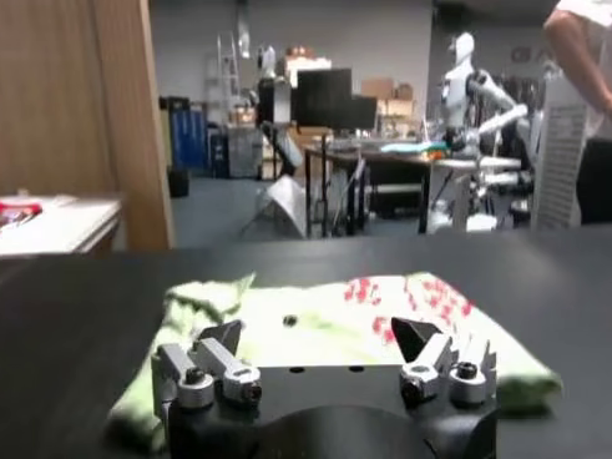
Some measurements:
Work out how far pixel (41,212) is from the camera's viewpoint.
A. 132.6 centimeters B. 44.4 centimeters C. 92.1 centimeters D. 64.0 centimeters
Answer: C
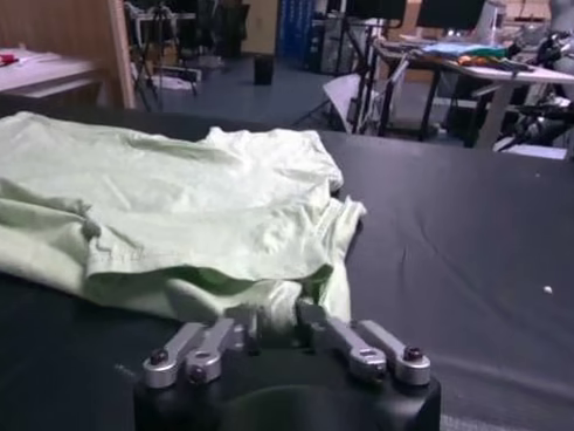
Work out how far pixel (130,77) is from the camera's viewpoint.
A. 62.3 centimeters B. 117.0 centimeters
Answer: B
